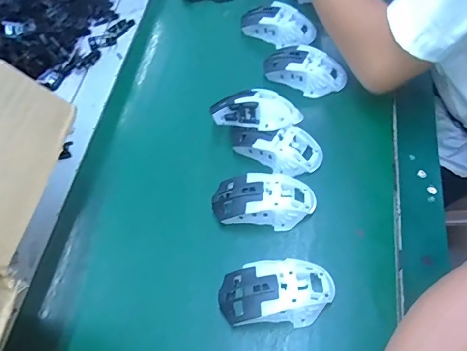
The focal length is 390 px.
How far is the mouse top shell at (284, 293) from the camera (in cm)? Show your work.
Edge pixels: (218, 291), (335, 294)
Actual size ~ 12.0 cm
Apparent size = sqrt((335 - 218)**2 + (294 - 291)**2) = 117 px
Depth = focal length * actual size / apparent size = 390 * 12.0 / 117 = 40.0 cm
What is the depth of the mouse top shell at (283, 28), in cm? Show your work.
Edge pixels: (248, 11), (314, 40)
Actual size ~ 10.9 cm
Apparent size = sqrt((314 - 248)**2 + (40 - 11)**2) = 72 px
Depth = focal length * actual size / apparent size = 390 * 10.9 / 72 = 59.0 cm
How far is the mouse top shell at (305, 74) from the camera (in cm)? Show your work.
Edge pixels: (270, 55), (343, 88)
Actual size ~ 11.2 cm
Apparent size = sqrt((343 - 270)**2 + (88 - 55)**2) = 80 px
Depth = focal length * actual size / apparent size = 390 * 11.2 / 80 = 54.6 cm
